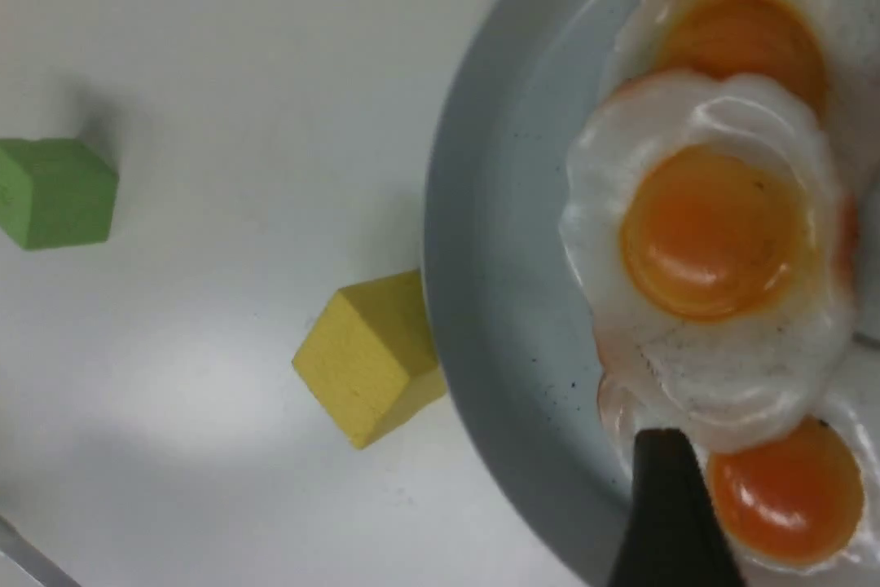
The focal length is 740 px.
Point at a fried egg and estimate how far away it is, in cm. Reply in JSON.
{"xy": [707, 218], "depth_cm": 17.1}
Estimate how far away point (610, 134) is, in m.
0.190
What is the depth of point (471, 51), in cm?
20.2
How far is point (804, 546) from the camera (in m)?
0.185
